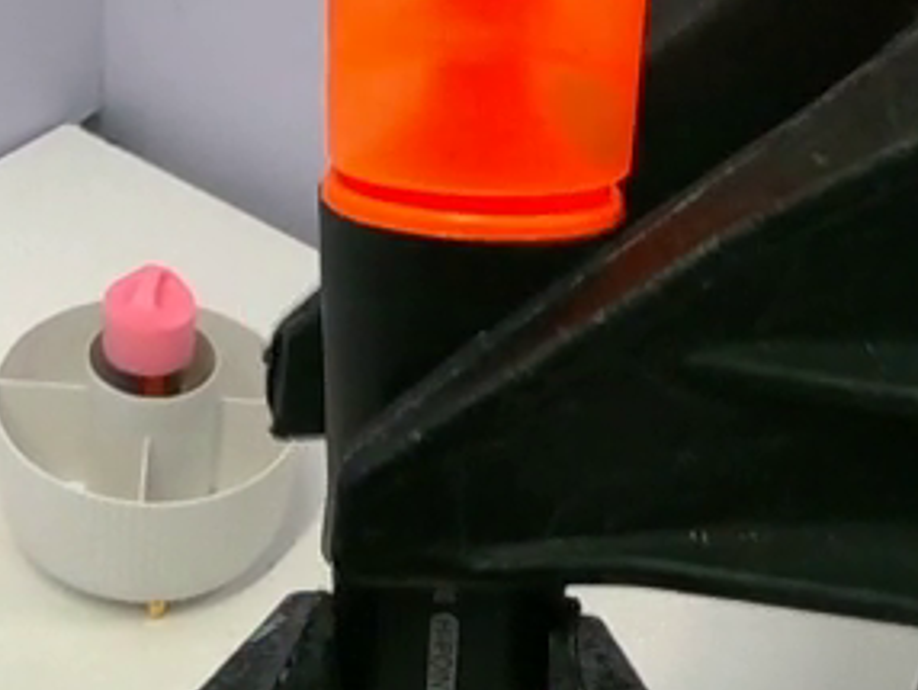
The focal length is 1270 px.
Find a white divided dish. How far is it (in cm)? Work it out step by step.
Location: (43, 463)
Endpoints: (90, 306), (188, 601)
Span in pixels = √((188 − 90)² + (601 − 306)²) = 311 px
Real span ≈ 15.7 cm
Distance from the camera = focal length × real span ÷ span in pixels = 1270 × 15.7 ÷ 311 = 64.1 cm
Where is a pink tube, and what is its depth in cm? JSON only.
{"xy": [139, 312], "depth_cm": 57.0}
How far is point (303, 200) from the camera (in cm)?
91.5
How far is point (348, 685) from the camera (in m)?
0.142
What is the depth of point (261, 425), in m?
0.650
